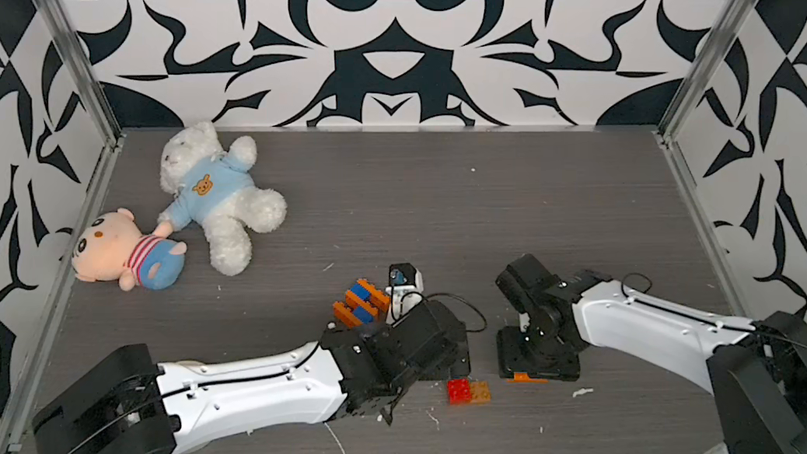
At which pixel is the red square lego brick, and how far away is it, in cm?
(459, 390), 85.7 cm
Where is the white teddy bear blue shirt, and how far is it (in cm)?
(211, 184), 102.4 cm
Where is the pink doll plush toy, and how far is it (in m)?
(113, 247), 0.947 m
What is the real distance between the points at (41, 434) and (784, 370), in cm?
62.0
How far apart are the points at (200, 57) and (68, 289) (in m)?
0.485
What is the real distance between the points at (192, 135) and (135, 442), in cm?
73.6
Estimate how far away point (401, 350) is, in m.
0.619
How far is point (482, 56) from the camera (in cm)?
113.7
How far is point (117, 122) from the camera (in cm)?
125.4
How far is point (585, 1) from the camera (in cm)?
105.3
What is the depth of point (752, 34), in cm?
102.8
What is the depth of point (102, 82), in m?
1.179
